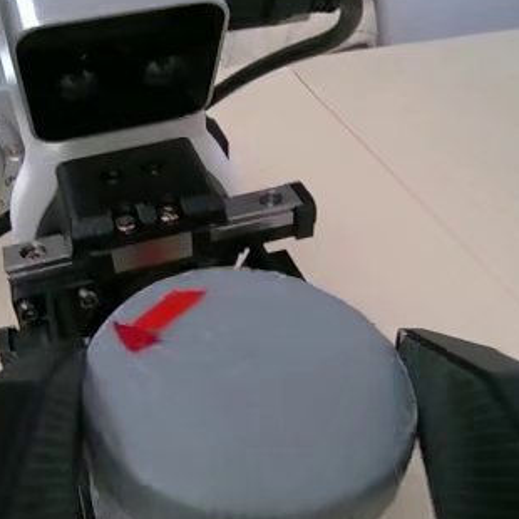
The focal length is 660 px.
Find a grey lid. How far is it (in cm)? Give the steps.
Position in the image: (251, 436)
Endpoints: (85, 399), (414, 432)
Span in the image = √((414 - 85)² + (432 - 399)²) = 331 px
Actual span ≈ 4.7 cm
Depth = focal length · actual span / span in the image = 660 · 4.7 / 331 = 9.4 cm
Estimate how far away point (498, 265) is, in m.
0.439
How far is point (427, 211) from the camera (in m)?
0.485
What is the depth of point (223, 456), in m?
0.086
